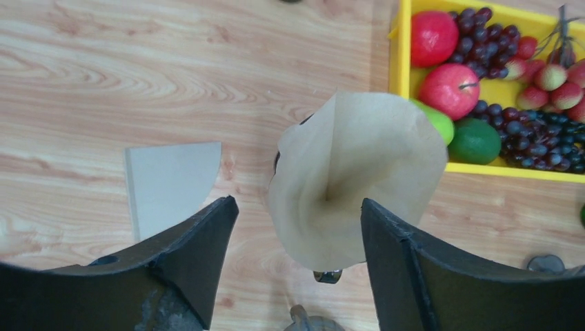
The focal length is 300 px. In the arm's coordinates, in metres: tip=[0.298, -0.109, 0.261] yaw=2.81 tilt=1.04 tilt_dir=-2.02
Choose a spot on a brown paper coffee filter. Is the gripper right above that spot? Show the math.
Brown paper coffee filter: pixel (366, 151)
Where the gripper would land: (287, 203)
Offset right in the picture ≈ 0.053 m
Offset up in the picture ≈ 0.034 m
Picture right, in the arm's axes = (cos(yaw), sin(yaw)) = (cos(2.81), sin(2.81)) = (-0.946, 0.326)
Picture up, in the arm's axes = (-sin(yaw), cos(yaw)) = (-0.326, -0.946)
Move = offset right · picture right + offset up · picture up = 0.053 · (-0.946, 0.326) + 0.034 · (-0.326, -0.946) = (-0.061, -0.015) m
Goal = tip + move = (0.298, -0.109) + (-0.061, -0.015) = (0.237, -0.124) m
Distance to move = √((-0.061)² + (-0.015)²) = 0.063 m
Lined up (within 0.02 m)? 0.063 ≥ 0.02, so no
